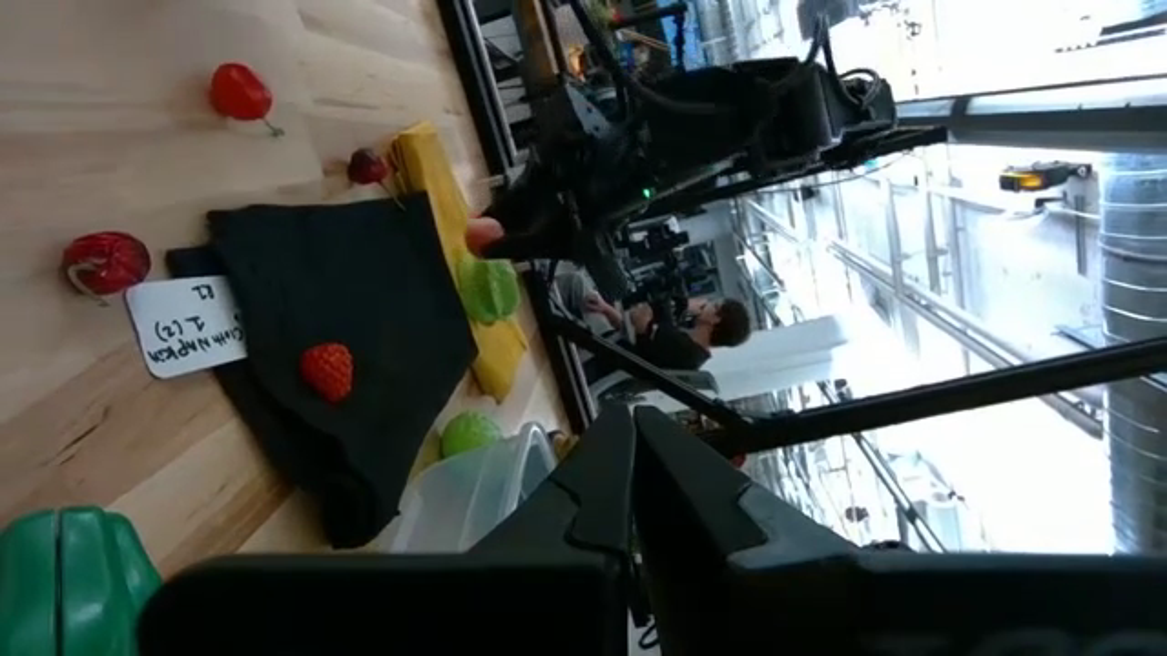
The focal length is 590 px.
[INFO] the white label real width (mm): 40
